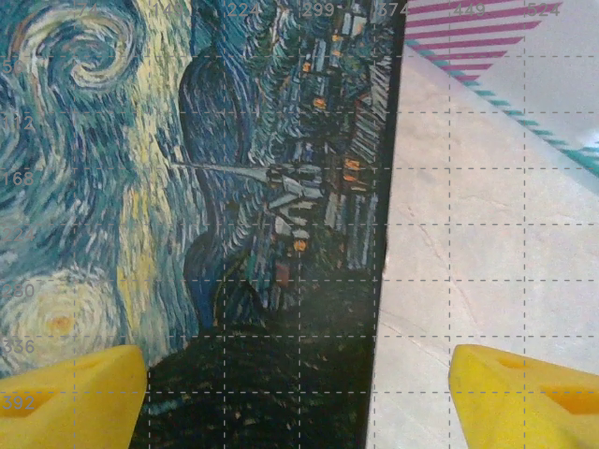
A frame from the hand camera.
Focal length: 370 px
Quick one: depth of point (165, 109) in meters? By my estimate, point (165, 109) is 0.112 m from the camera.
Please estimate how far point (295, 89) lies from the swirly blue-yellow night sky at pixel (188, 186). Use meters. The Euclidean distance from point (295, 89) to the swirly blue-yellow night sky at pixel (188, 186) measures 0.047 m.
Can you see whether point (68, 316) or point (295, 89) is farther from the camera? As for point (68, 316) and point (295, 89), the farther away is point (295, 89).
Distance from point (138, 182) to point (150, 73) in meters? Point (150, 73) and point (138, 182) are 0.035 m apart.
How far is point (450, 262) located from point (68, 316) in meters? Point (450, 262) and point (68, 316) are 0.190 m apart.
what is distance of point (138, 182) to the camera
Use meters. In this image, the depth of point (138, 182) is roughly 0.107 m.
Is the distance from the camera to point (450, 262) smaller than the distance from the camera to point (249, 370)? No.
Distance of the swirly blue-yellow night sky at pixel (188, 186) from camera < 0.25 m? Yes.
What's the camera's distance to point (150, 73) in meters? Looking through the camera, point (150, 73) is about 0.113 m away.
